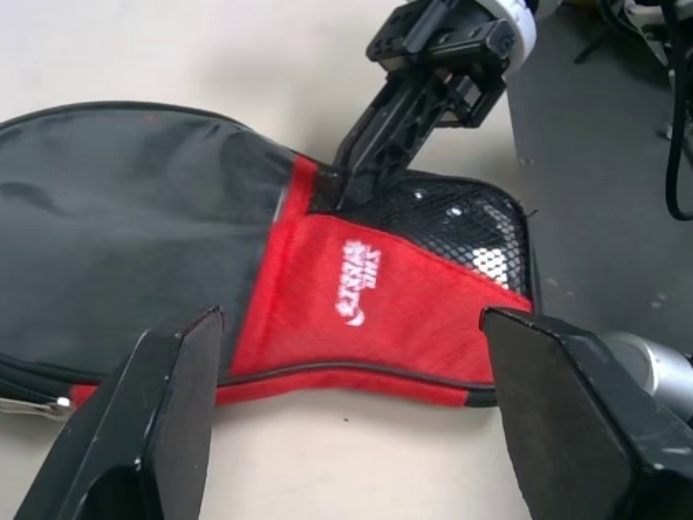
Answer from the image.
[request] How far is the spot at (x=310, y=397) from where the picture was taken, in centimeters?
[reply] approximately 20.4 cm
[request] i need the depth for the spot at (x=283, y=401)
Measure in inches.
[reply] approximately 7.9 in
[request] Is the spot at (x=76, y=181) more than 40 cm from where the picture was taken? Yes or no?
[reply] no
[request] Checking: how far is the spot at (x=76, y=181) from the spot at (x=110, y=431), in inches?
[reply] approximately 8.3 in
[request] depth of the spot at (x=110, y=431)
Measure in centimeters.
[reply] approximately 6.1 cm
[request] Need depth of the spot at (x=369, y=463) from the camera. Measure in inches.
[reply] approximately 7.5 in
